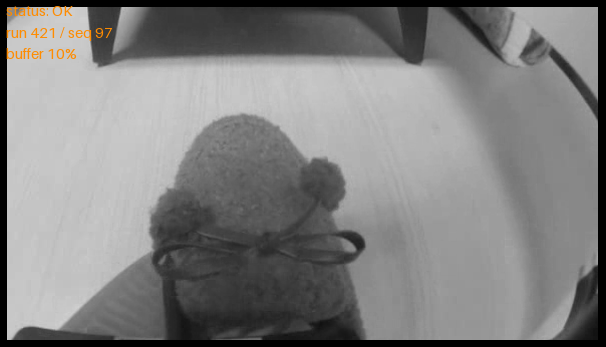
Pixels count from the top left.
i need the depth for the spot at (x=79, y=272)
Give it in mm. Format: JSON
{"answer_mm": 165}
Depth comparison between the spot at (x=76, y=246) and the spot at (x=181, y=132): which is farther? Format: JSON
{"answer": "spot at (x=181, y=132)"}
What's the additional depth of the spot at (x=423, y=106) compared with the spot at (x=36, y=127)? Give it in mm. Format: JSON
{"answer_mm": 82}
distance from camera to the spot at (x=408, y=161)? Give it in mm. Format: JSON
{"answer_mm": 257}
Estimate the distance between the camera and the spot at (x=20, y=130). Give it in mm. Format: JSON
{"answer_mm": 209}
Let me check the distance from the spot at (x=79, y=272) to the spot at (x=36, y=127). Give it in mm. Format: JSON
{"answer_mm": 159}
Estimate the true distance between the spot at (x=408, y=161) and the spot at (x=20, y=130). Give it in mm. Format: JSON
{"answer_mm": 335}
